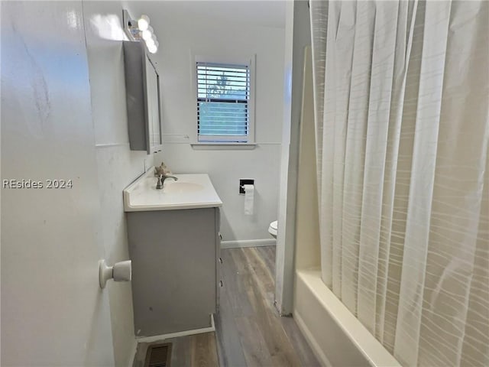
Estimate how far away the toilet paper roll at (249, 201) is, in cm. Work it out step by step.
Edge pixels: (248, 184), (248, 215)
Real size ≈ 34.1 cm
Size in pixels = 215 - 184 = 31 px
Focal length ≈ 260 px
Depth = focal length · real size / size in pixels = 260 · 34.1 / 31 = 286.0 cm
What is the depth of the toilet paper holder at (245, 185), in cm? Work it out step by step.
Edge pixels: (243, 178), (243, 194)
Real size ≈ 17.6 cm
Size in pixels = 194 - 178 = 16 px
Depth = focal length · real size / size in pixels = 260 · 17.6 / 16 = 286.0 cm
